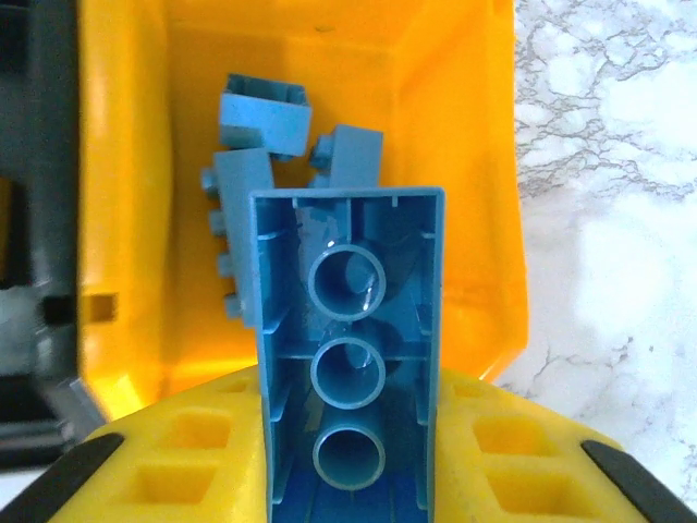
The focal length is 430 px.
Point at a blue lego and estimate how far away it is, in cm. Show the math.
Location: (265, 113)
Edges: (220, 110), (309, 125)
Apparent size = sqrt((309 - 220)^2 + (125 - 110)^2) = 90 px
Actual size ≈ 3.2 cm
Depth = focal length * actual size / apparent size = 430 * 3.2 / 90 = 15.3 cm
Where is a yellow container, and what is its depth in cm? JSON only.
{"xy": [417, 71], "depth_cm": 18.1}
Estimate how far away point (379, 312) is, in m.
0.086
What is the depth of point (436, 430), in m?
0.070
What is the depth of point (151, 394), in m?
0.123
